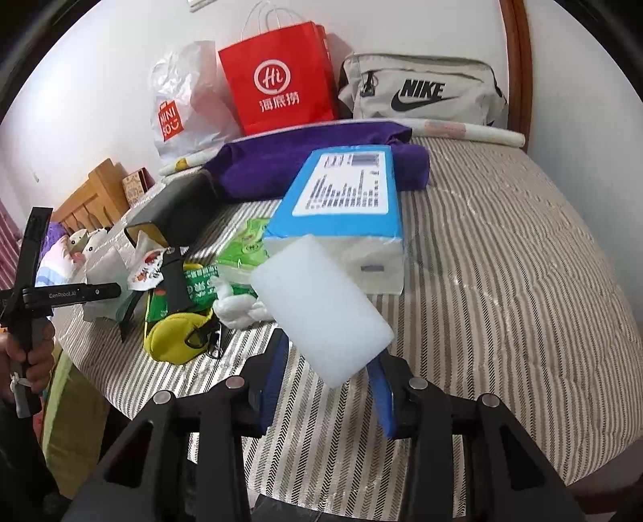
the white sponge block width estimate - 3.3cm
the white sponge block size along longest axis - 5.6cm
measured distance the red paper bag at [275, 71] to the purple towel at [262, 174] - 33.4cm
